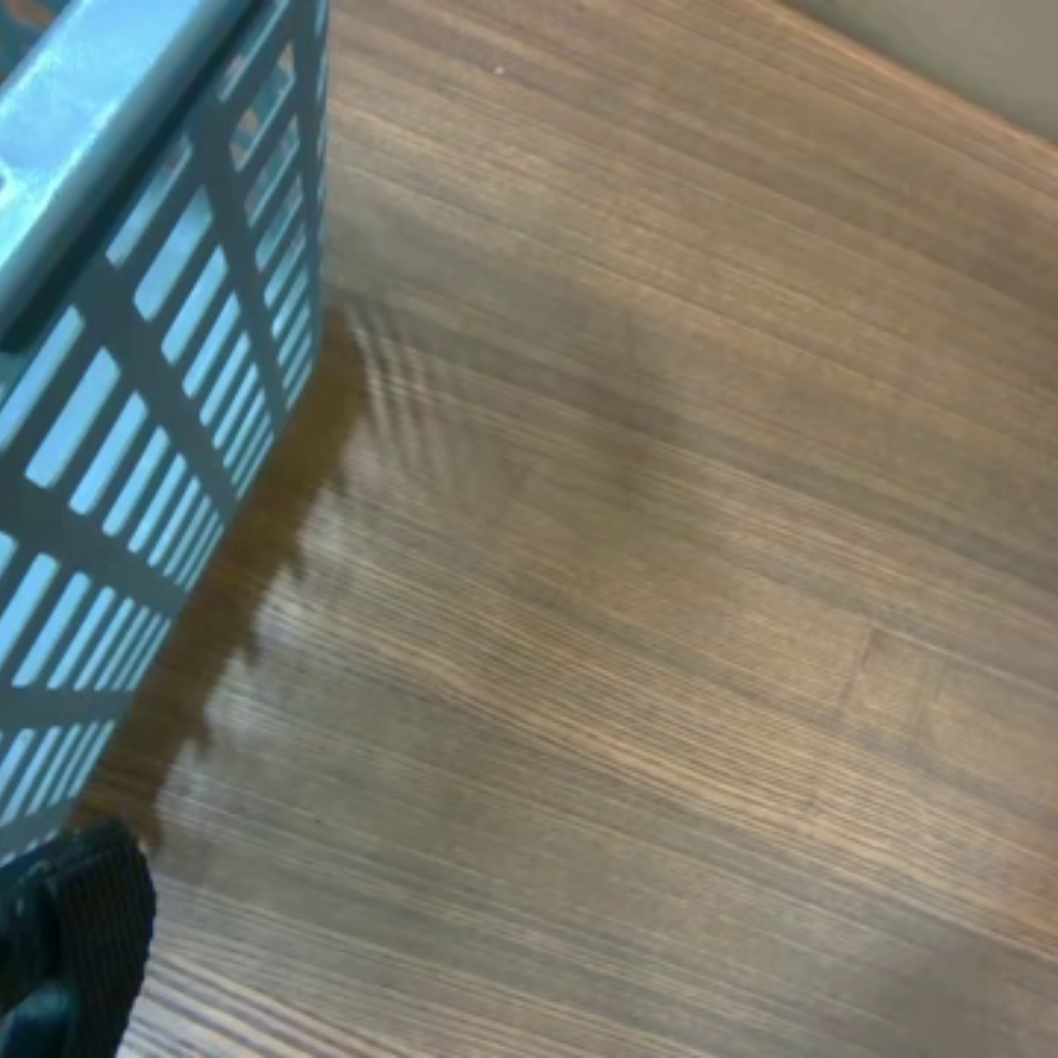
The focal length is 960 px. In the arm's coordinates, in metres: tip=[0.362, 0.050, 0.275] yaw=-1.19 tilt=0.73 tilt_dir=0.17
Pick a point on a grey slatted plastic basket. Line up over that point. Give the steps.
Grey slatted plastic basket: at (16, 260)
Spot straight below the gripper: (488, 800)
Error right in the picture ≈ -0.068 m
Error up in the picture ≈ 0.065 m
Picture right, in the arm's axes = (cos(yaw), sin(yaw)) = (cos(-1.19), sin(-1.19)) = (0.372, -0.928)
Picture up, in the arm's axes = (-sin(yaw), cos(yaw)) = (0.928, 0.372)
Move = error right × picture right + error up × picture up = -0.068 × (0.372, -0.928) + 0.065 × (0.928, 0.372) = (0.035, 0.087) m
New position = tip + move = (0.362, 0.050) + (0.035, 0.087) = (0.397, 0.137) m
Length of the move = √(0.035² + 0.087²) = 0.094 m
Lined up already (within 0.02 m)? 0.094 ≥ 0.02, so no
